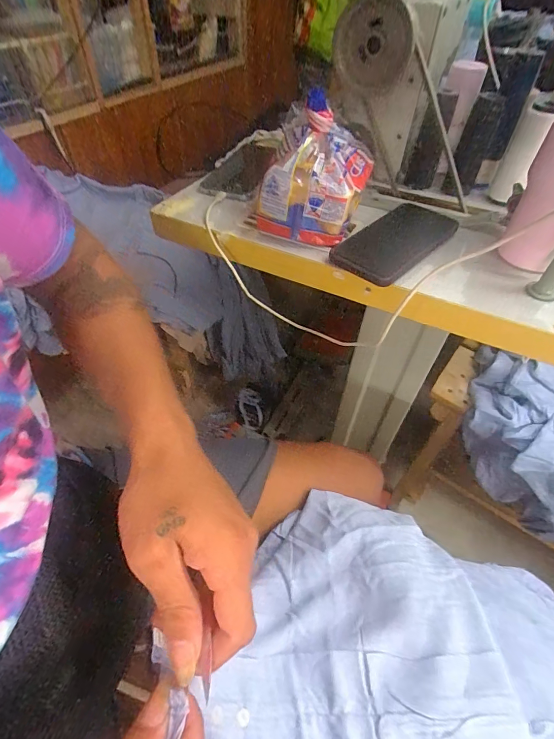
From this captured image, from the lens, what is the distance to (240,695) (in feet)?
0.944

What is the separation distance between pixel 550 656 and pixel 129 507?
0.383 m

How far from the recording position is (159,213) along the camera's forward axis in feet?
1.560

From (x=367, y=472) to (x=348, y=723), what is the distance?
0.256 m

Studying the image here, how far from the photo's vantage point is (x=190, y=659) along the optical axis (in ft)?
0.681

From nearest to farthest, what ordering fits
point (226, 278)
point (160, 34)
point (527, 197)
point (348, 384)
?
point (527, 197) → point (348, 384) → point (226, 278) → point (160, 34)

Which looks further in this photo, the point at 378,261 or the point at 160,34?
the point at 160,34

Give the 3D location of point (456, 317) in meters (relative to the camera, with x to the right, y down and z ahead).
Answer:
(0.183, -0.053, 0.375)

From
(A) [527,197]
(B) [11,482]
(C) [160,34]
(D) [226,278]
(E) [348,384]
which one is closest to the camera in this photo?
(B) [11,482]

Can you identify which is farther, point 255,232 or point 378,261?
point 255,232

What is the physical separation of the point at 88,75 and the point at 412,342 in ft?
3.170

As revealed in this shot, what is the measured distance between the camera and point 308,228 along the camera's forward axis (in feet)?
1.383

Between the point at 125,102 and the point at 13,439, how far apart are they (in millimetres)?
992

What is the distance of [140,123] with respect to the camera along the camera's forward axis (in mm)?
981

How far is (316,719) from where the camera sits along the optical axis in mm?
294

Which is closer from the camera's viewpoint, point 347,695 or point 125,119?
point 347,695

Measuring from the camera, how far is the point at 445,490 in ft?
3.049

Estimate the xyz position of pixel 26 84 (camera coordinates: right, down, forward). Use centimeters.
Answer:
(-52.6, -59.9, 77.6)

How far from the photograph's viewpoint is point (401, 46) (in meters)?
0.372

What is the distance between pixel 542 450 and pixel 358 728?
0.455 metres

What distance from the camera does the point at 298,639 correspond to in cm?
33.3

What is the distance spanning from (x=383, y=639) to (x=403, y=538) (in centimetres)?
10.2

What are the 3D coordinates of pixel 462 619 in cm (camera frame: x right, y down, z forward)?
(16.9, 22.8, 33.6)
